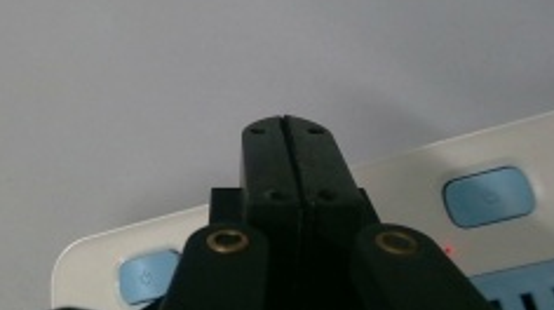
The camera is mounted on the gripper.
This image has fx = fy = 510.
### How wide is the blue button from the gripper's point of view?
10 mm

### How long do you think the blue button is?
18 mm

